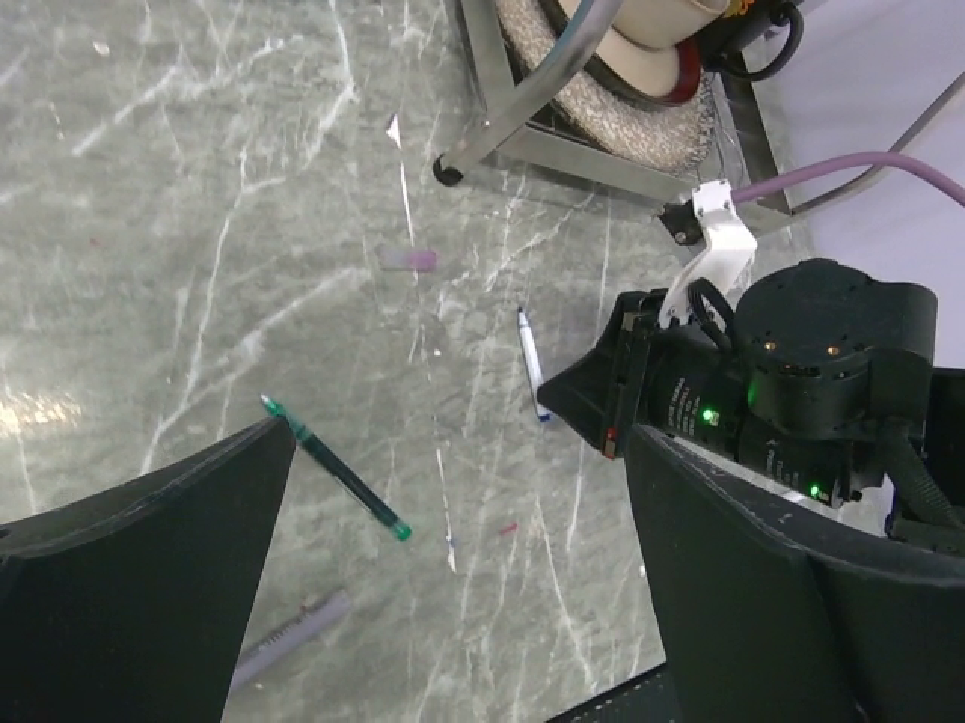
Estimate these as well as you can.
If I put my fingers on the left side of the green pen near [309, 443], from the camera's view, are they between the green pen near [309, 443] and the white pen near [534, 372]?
no

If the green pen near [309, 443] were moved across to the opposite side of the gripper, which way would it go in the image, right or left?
right

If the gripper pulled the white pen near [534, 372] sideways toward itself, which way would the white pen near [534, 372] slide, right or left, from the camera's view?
left

